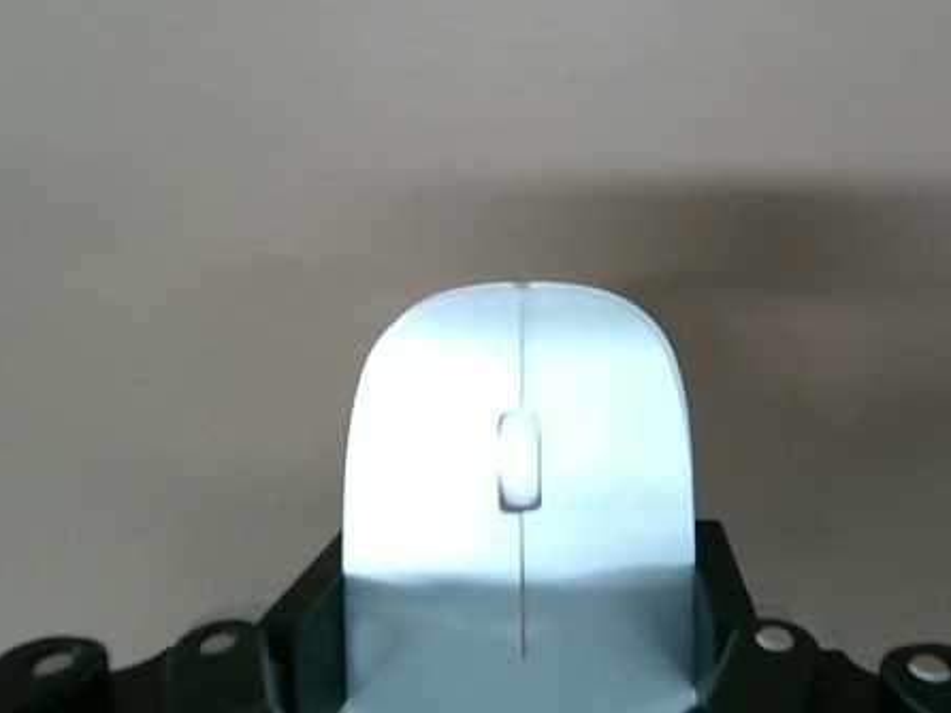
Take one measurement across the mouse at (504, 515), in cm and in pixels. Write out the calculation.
Physical size ≈ 5.8 cm
Endpoints: (344, 515), (694, 515)
Size in the image = 694 - 344 = 350 px
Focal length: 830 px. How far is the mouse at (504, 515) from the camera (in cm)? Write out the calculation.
Distance = focal length · physical size / size in the image = 830 · 5.8 / 350 = 13.8 cm
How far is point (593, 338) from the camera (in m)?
0.141
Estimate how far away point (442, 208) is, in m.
0.236
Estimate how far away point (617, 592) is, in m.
0.136
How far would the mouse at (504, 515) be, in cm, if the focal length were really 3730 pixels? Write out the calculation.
Distance = focal length · physical size / size in the image = 3730 · 5.8 / 350 = 61.8 cm
